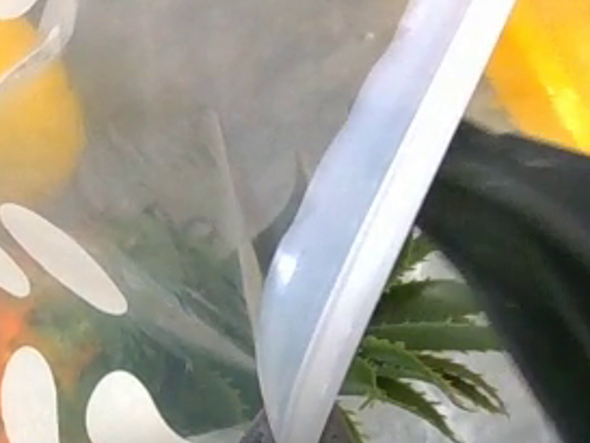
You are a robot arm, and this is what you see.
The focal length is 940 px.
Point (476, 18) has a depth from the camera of 11.4 cm.
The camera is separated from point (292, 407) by 10.8 cm.
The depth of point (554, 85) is 33.9 cm.
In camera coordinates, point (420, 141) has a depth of 10.9 cm.
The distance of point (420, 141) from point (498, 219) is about 2.1 cm.
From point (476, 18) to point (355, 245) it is 3.2 cm.
